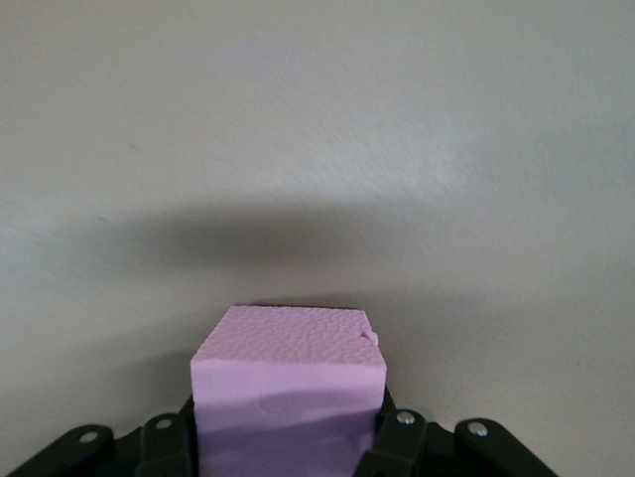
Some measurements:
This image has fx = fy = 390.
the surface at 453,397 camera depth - 18.5 centimeters
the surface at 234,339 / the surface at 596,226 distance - 17.1 centimeters
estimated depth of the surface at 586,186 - 17.7 centimeters
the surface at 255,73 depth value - 17.3 centimeters
